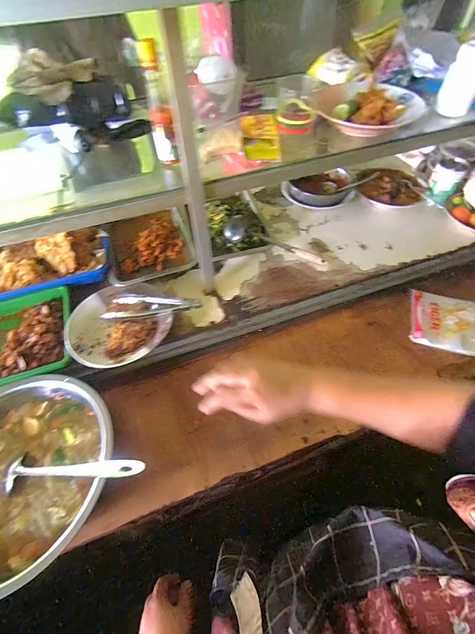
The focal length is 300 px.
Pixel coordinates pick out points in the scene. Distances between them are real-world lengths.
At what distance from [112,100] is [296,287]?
0.50 metres

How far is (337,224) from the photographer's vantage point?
79.7 cm

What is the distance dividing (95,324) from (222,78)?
0.54m

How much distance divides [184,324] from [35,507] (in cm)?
38.3

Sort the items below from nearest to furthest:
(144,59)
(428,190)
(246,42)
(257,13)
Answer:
1. (144,59)
2. (428,190)
3. (257,13)
4. (246,42)

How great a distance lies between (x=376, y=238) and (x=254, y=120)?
43.5 centimetres

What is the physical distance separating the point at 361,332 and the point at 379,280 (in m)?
0.14

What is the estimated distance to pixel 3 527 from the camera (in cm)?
44.1

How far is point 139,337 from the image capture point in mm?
585

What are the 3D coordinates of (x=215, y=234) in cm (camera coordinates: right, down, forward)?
(-5.4, -20.7, 74.4)

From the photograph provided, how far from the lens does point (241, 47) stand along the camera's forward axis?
4.381ft

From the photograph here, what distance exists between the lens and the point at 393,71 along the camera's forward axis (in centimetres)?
62.9

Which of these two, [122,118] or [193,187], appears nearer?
[193,187]

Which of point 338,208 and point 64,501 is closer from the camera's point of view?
point 64,501

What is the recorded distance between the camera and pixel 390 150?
99.0cm

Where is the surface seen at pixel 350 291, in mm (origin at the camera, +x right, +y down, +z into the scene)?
(267, -59, 703)

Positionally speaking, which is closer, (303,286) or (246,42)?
(303,286)

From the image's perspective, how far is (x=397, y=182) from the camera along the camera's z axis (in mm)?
824

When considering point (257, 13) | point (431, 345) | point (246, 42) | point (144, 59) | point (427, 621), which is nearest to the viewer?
point (427, 621)

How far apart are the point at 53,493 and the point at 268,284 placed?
0.55 metres

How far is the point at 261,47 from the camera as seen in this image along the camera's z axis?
1238mm

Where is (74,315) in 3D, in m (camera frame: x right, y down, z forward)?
(-0.327, -0.002, 0.595)

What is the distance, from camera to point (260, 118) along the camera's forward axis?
51.5cm
